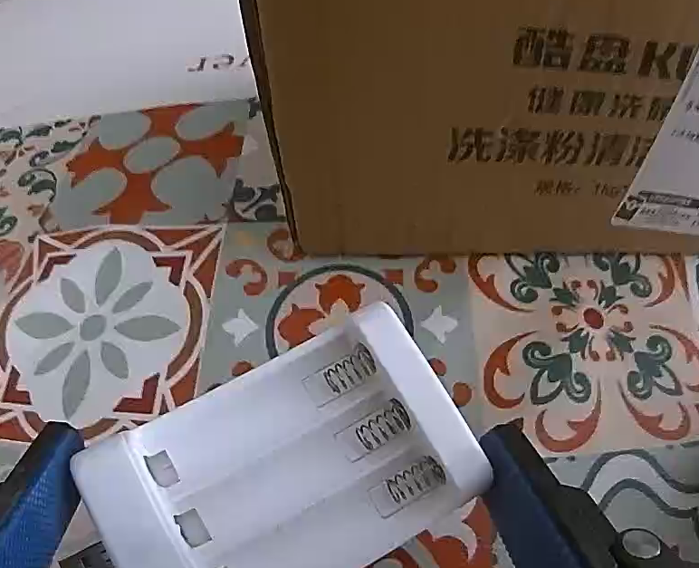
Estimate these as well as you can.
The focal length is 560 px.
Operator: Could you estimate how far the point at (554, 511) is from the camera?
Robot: 85 millimetres.
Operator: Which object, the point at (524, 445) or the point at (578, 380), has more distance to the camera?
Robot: The point at (578, 380).
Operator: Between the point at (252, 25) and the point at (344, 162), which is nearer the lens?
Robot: The point at (252, 25).
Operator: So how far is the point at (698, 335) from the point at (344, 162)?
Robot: 148 millimetres.
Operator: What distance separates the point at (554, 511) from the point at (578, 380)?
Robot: 99 millimetres.
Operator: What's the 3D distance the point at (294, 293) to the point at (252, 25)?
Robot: 98 millimetres.
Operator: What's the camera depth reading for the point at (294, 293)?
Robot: 202 millimetres.
